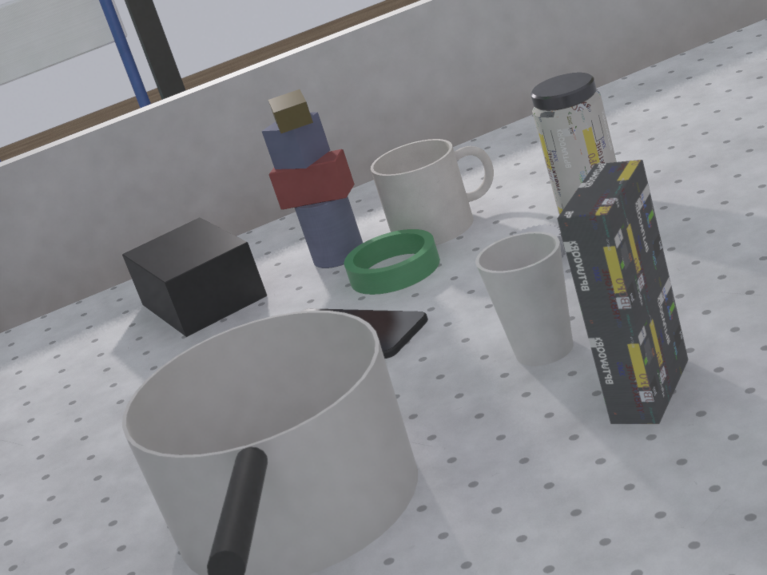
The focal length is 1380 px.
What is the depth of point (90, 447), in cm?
125.7
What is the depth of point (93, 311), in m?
1.554
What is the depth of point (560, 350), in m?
1.149
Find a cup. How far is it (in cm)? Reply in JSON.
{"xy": [529, 295], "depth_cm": 111.5}
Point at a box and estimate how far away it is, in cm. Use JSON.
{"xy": [195, 275], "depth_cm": 140.3}
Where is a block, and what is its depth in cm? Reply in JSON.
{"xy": [290, 111], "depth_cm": 139.2}
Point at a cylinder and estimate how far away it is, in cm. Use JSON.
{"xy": [329, 231], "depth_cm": 144.8}
